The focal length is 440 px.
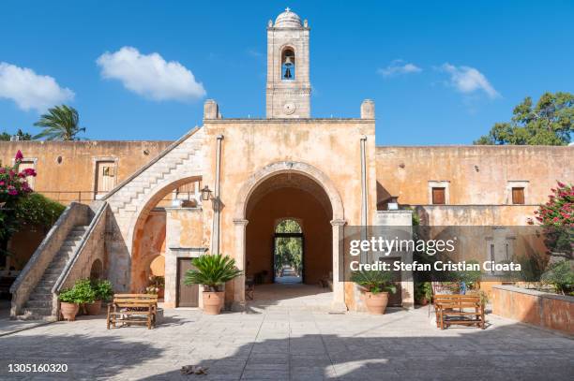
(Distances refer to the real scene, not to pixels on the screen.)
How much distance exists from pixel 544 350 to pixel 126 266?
12.8 meters

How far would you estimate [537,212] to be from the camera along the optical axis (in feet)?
58.6

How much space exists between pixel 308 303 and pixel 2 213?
9.61m

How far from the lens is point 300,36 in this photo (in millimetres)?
20906

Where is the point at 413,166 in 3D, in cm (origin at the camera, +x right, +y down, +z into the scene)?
(670, -130, 2361)

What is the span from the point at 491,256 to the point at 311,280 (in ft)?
28.3

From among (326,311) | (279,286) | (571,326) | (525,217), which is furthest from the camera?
(279,286)

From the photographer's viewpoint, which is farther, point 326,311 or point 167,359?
point 326,311

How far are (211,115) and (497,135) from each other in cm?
2677

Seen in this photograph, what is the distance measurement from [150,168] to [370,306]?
9209 millimetres

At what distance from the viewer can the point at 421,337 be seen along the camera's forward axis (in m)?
9.47

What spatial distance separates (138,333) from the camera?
987cm

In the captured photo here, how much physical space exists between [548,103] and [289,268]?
3264 centimetres

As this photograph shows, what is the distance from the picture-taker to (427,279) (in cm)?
1555

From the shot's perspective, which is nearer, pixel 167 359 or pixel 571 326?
pixel 167 359

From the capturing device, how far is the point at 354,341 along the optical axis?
916 cm

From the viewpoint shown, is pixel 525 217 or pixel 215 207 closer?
pixel 215 207

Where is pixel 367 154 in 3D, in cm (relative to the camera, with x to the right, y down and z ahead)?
(261, -116, 1447)

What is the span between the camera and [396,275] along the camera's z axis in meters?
14.4

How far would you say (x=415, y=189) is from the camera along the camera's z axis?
2339 centimetres

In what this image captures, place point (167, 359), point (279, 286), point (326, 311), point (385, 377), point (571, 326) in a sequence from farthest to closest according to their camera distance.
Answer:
1. point (279, 286)
2. point (326, 311)
3. point (571, 326)
4. point (167, 359)
5. point (385, 377)

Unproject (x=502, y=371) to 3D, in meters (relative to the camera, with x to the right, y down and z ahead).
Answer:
(3.25, 2.73, 6.71)

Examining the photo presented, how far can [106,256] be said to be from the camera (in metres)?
15.5
